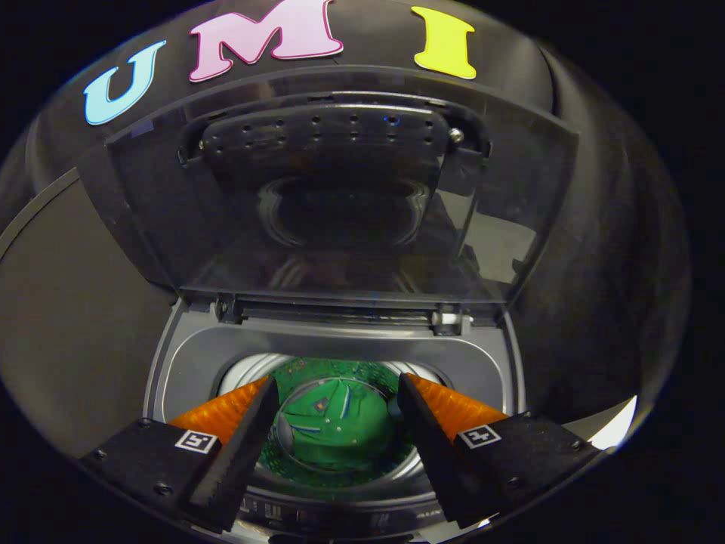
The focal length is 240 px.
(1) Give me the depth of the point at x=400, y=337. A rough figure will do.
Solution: 235 millimeters
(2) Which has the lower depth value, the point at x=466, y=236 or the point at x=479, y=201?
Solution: the point at x=479, y=201
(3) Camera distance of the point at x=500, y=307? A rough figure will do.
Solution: 256 millimeters
